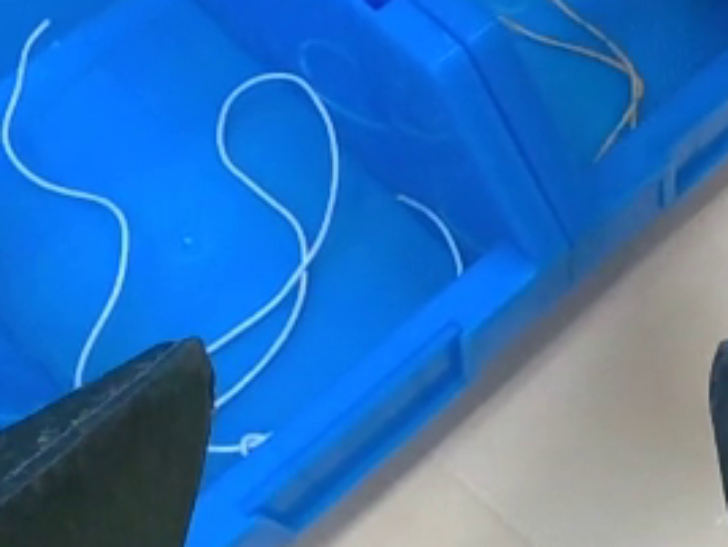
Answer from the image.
Depth comparison of the point at (x=274, y=39) and the point at (x=345, y=12): the farther is the point at (x=274, y=39).
Along the camera's viewing axis, the point at (x=556, y=242) is 29.2 cm out.
Of the pair the point at (x=599, y=93) and the point at (x=420, y=71), the one farther out is the point at (x=599, y=93).
The Euclidean distance from the point at (x=274, y=39) to the point at (x=653, y=215) measures 14.2 cm.
In the real scene, the point at (x=599, y=93) and the point at (x=350, y=496) are separated by 16.7 cm, point to point.
A straight line from the point at (x=345, y=12) to the point at (x=556, y=242) would be 8.5 cm long.
The point at (x=653, y=215) lies at roughly 32.3 cm from the camera.
In this image, the depth of the point at (x=350, y=496) is roughly 33.2 cm.
